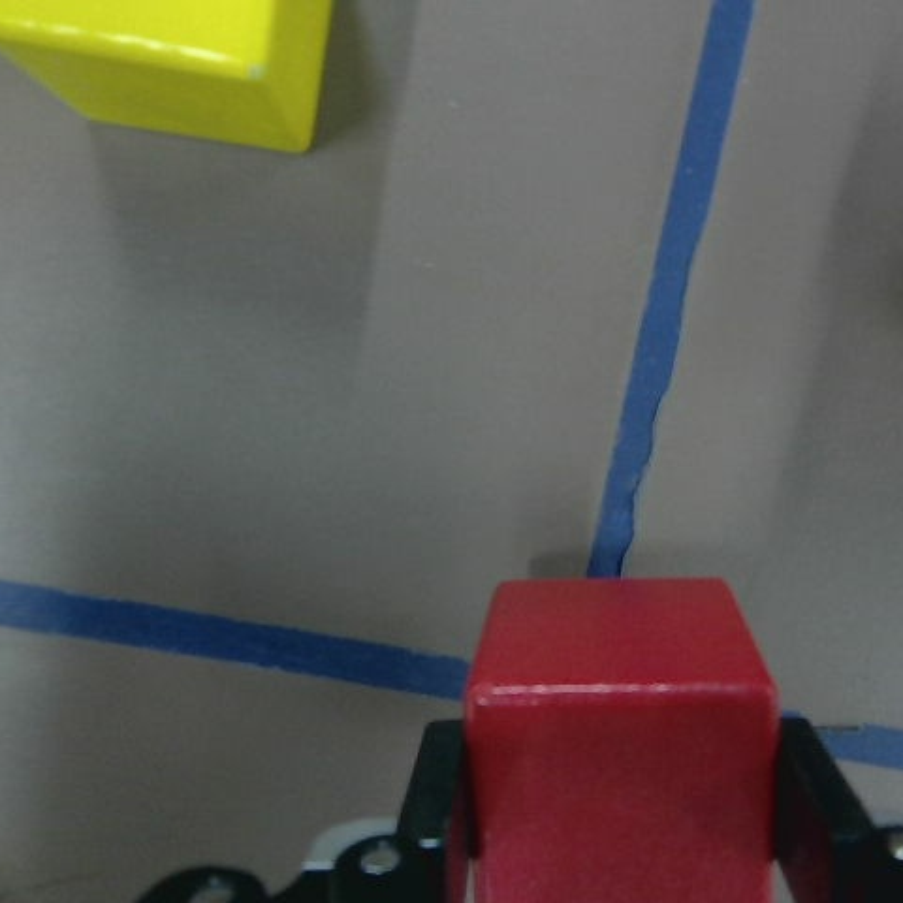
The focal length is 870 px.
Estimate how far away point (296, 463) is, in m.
0.197
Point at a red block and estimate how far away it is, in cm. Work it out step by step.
Location: (623, 715)
Endpoints: (469, 741), (776, 741)
Span in pixels = 776 - 469 = 307 px
Real span: about 4.8 cm
Depth = focal length * real span / span in pixels = 870 * 4.8 / 307 = 13.6 cm
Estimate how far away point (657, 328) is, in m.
0.204
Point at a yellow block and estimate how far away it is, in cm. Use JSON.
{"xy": [226, 70], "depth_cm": 14.6}
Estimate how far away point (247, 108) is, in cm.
16.4
